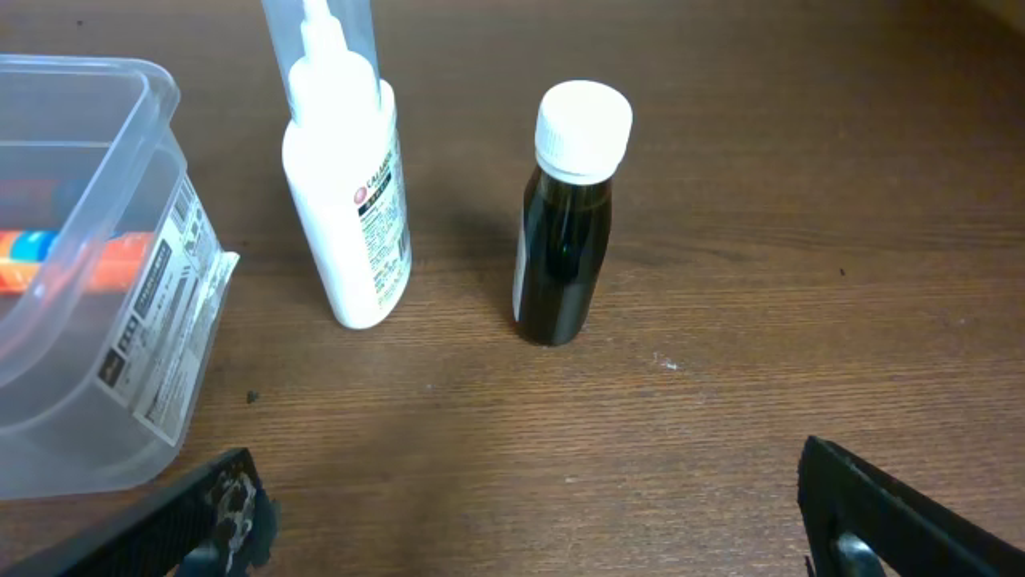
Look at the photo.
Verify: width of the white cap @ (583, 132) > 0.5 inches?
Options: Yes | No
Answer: Yes
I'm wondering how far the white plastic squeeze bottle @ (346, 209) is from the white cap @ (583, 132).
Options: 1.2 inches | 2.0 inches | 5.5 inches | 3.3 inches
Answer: 3.3 inches
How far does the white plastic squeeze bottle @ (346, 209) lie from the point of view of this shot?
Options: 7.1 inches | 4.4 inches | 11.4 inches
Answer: 7.1 inches
